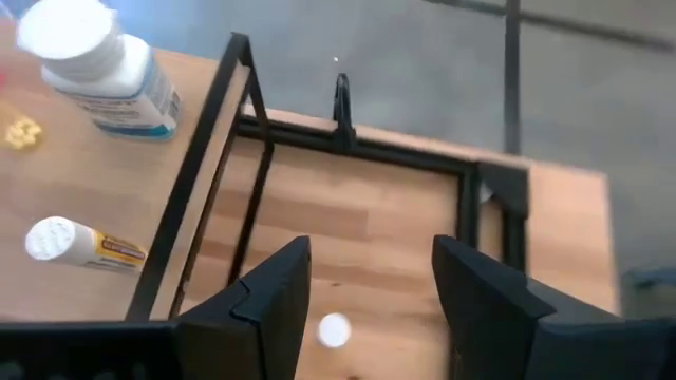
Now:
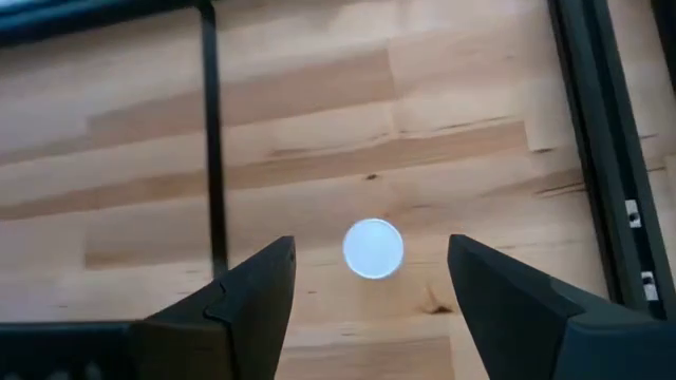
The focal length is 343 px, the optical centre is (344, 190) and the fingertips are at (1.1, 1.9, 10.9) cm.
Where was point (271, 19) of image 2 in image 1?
[304, 168]
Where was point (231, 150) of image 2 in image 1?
[256, 239]
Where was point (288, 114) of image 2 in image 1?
[296, 229]
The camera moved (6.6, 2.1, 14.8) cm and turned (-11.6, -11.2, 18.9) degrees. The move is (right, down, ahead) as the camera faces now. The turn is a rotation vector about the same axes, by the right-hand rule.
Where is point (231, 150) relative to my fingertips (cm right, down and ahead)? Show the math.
Same point in image 1: (256, 239)
Lens distortion: small
Corrected for the turn = (256, 239) rotated by (11.6, 11.2, -18.9) degrees = (333, 184)
Shift in x = 333 − 231 = 102 px
Pixels from centre = 333 − 344 = -11 px
Depth = (focal length × move right − pixels from centre × move ahead) / shift = (343 × 6.6 − (-11) × 14.8) / 102 = (2263.8 − (-162.8)) / 102 = 2426.6 / 102 = 23.8 cm
Right of the camera = (x − centre x) × depth / focal length = (231 − 344) × 23.8 / 343 = -7.8 cm
Down from the camera = (y − centre y) × depth / focal length = (150 − 190) × 23.8 / 343 = -2.8 cm
From the fingertips = (right, down, depth) − fingertips = (-7.8, -2.8, 23.8) − (1.1, 1.9, 10.9) = (-8.9, -4.7, 12.9) cm
If I closed now, would that point be between the fingertips? no
